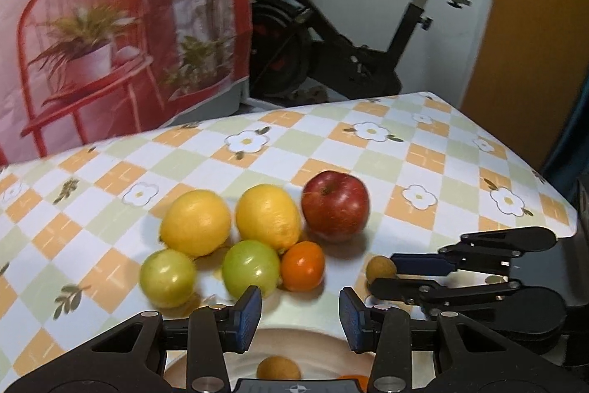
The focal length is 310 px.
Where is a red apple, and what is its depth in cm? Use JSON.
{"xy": [336, 199], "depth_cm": 25.1}
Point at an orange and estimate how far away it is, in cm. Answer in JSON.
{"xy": [303, 263], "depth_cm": 23.7}
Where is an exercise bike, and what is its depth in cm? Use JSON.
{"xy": [285, 55], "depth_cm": 120.8}
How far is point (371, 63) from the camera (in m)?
1.056
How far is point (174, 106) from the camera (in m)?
0.958
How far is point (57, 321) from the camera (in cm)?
20.5
